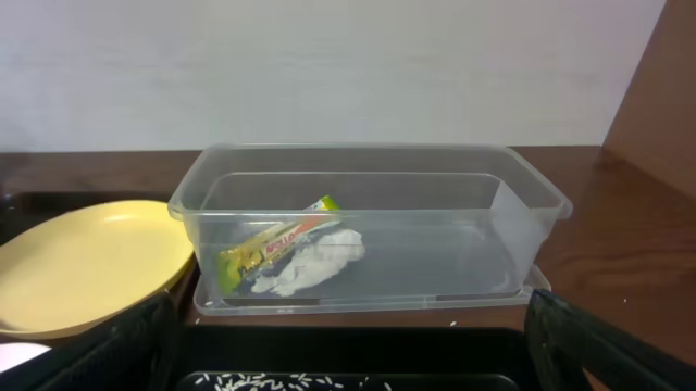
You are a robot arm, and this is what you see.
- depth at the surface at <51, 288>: 12 inches
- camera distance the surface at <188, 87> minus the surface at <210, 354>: 12 inches
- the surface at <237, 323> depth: 12 inches
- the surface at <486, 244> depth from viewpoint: 12 inches
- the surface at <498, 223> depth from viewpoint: 11 inches
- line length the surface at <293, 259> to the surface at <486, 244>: 6 inches
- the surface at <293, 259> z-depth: 11 inches
